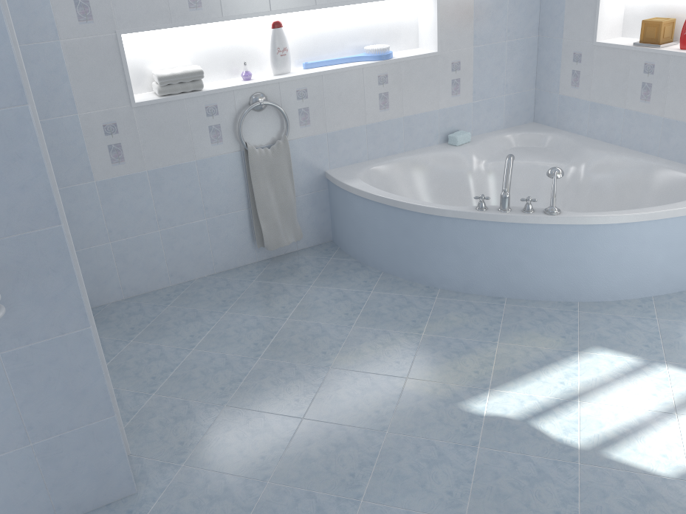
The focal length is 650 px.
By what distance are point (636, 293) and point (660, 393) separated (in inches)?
28.5

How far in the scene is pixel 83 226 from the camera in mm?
3241

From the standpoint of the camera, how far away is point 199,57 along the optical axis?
133 inches

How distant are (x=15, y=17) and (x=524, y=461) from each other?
2714 mm

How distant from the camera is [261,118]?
3462 mm

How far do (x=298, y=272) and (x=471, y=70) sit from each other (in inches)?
64.3

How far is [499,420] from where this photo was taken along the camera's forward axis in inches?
95.8

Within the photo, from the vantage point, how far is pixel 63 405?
6.55 feet

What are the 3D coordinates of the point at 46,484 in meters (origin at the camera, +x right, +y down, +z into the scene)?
(-0.94, 0.72, 2.07)

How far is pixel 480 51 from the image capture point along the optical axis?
395 centimetres

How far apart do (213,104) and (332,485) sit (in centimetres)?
200

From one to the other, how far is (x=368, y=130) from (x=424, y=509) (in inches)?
90.4

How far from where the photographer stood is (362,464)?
2283 millimetres

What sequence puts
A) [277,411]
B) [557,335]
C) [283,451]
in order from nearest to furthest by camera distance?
[283,451], [277,411], [557,335]

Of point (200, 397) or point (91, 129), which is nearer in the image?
point (200, 397)

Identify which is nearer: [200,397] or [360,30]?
[200,397]

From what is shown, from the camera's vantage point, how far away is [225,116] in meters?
3.37

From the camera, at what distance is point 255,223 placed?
11.9ft

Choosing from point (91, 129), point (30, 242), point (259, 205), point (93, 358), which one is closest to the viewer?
point (30, 242)

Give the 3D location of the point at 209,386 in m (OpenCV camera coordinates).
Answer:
(-0.56, 0.54, 2.74)

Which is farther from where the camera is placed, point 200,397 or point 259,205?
point 259,205

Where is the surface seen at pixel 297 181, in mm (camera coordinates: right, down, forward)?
(-259, -427, 3700)

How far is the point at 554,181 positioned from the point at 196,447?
196 centimetres
